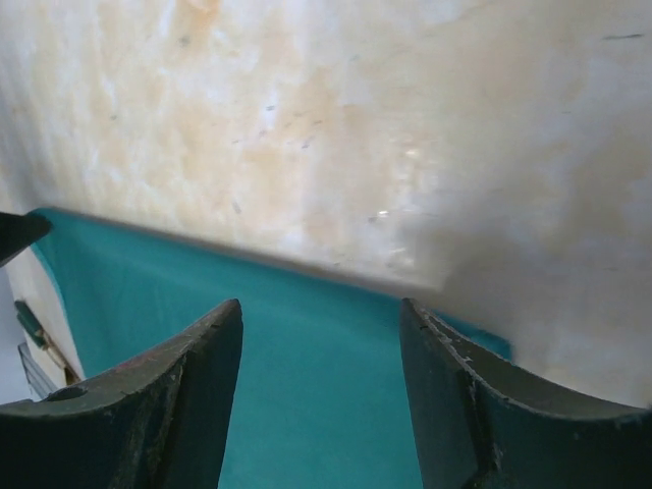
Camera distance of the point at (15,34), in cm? 37.1 centimeters, roughly.
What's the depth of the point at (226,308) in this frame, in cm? Around 13.2 centimeters.
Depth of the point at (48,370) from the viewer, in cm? Looks like 64.9 centimeters.
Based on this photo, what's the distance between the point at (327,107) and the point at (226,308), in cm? Close to 8.4 centimeters.
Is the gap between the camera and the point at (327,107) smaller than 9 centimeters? no
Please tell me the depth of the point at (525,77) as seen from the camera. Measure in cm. It's roughly 11.7 centimeters from the lens.
